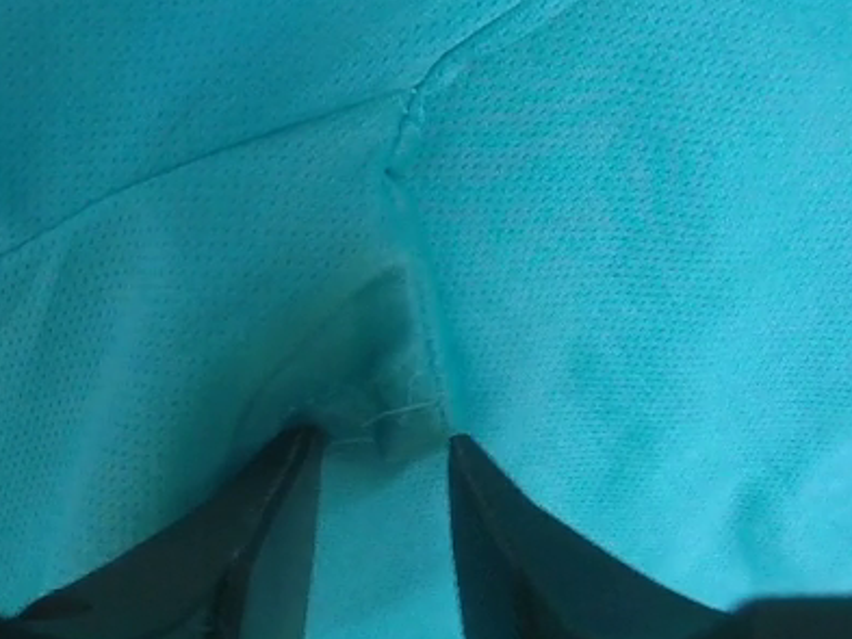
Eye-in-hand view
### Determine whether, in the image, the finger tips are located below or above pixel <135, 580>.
Above.

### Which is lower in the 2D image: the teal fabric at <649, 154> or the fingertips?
The fingertips.

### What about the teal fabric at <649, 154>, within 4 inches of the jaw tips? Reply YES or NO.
YES.

